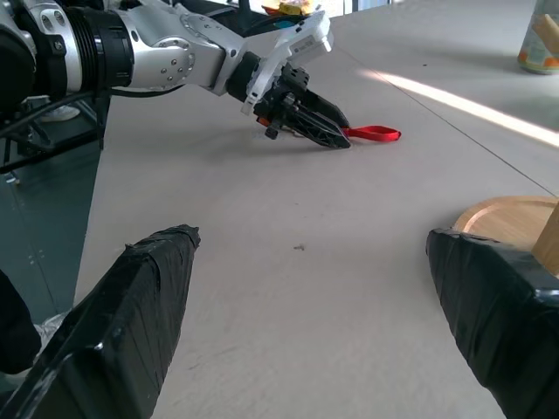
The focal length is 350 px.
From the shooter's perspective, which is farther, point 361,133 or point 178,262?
point 361,133

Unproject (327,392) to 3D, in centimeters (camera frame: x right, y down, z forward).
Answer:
(3.0, 10.1, 18.9)

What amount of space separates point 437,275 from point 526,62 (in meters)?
0.477

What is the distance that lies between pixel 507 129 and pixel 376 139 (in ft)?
0.429

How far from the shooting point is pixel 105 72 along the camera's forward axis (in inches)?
10.32

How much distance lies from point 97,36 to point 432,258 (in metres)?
0.273

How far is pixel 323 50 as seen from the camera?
31.6cm

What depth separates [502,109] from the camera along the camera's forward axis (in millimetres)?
371

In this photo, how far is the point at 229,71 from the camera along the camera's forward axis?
0.322m

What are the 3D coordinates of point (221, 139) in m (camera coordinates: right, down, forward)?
(-0.058, -0.079, 0.381)

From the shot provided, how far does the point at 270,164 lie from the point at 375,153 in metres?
0.103

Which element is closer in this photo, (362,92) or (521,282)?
(521,282)

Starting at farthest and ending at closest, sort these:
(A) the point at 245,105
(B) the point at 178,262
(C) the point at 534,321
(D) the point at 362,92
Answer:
(D) the point at 362,92
(A) the point at 245,105
(B) the point at 178,262
(C) the point at 534,321

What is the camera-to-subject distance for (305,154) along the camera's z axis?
344 millimetres

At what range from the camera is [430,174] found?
30.5 centimetres

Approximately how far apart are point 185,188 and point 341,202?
0.481 feet

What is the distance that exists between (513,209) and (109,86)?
0.319 m

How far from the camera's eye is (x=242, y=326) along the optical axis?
0.226m

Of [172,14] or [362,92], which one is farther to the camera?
[362,92]

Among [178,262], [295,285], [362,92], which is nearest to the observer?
[178,262]

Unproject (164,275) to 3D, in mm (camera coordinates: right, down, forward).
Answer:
(-24, 15, 76)

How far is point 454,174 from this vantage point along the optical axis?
302 mm

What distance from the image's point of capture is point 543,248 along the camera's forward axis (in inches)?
8.25
